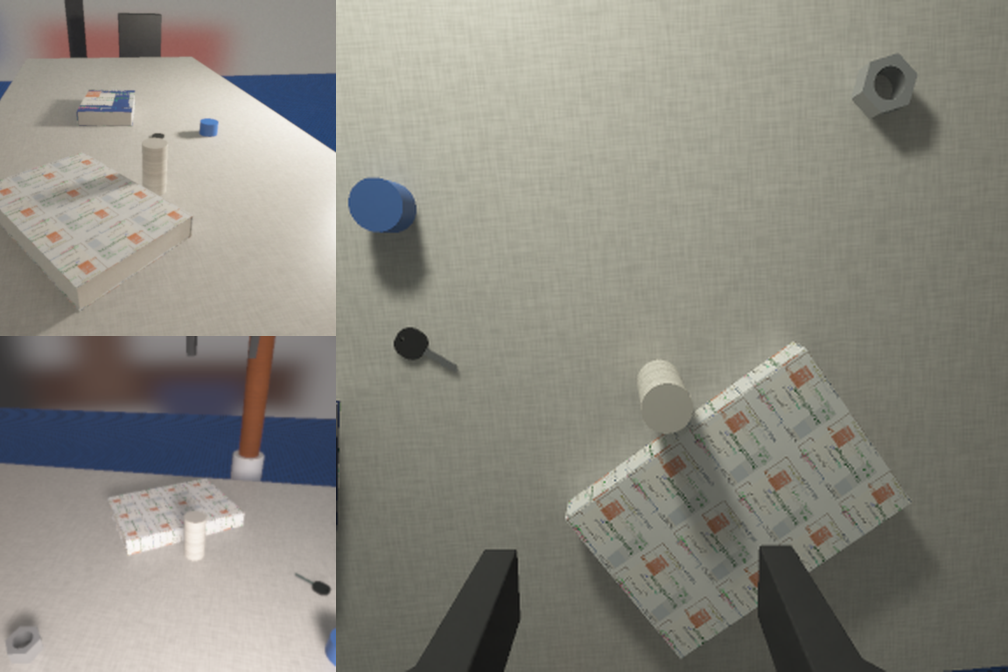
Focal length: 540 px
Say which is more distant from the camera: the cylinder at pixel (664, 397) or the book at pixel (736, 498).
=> the book
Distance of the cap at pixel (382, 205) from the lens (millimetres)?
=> 390 mm
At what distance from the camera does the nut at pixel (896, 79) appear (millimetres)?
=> 431 mm
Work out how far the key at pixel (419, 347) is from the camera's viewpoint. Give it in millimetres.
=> 433 mm
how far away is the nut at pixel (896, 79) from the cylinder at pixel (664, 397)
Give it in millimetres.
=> 309 mm
